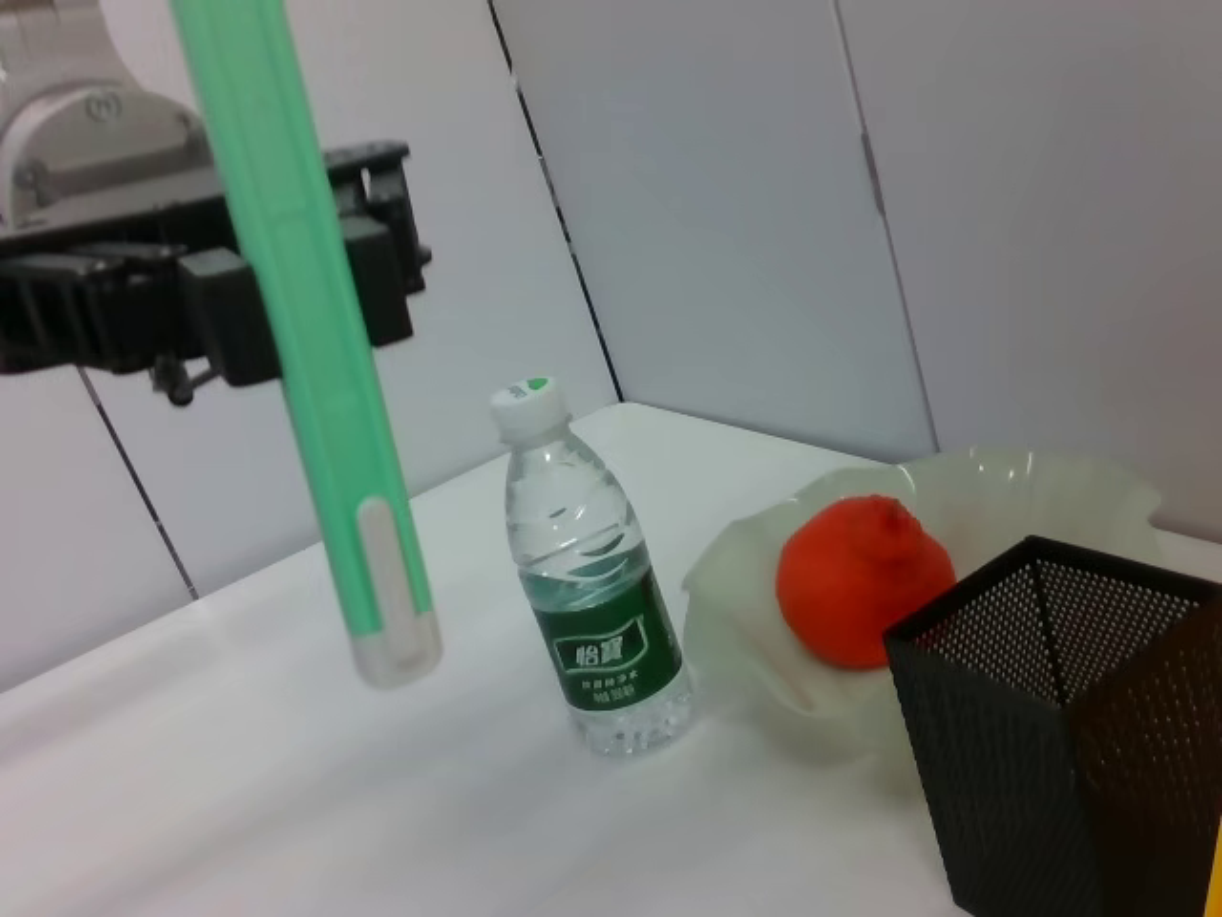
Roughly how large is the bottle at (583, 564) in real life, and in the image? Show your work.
Physical size ~ 17.8 cm
Opposite edges: (523, 383), (644, 747)
Size in the image = sqrt((644 - 523)**2 + (747 - 383)**2) = 384 px
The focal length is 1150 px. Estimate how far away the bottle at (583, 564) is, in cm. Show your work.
Distance from the camera = focal length * physical size / size in the image = 1150 * 17.8 / 384 = 53.3 cm
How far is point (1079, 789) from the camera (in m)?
0.320
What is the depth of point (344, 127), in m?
0.917
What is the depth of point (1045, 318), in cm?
60.1
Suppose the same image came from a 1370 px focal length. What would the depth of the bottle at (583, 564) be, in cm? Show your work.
Distance from the camera = focal length * physical size / size in the image = 1370 * 17.8 / 384 = 63.5 cm
